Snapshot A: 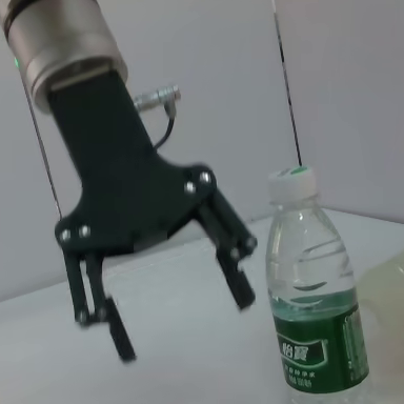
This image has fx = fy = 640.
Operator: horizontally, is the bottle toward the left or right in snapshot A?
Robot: right
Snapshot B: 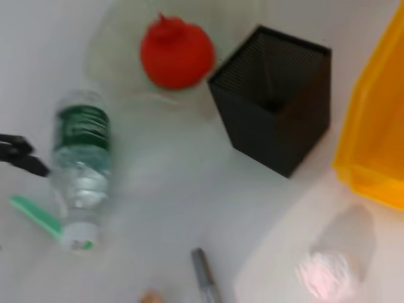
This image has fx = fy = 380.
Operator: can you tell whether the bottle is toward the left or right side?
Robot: left
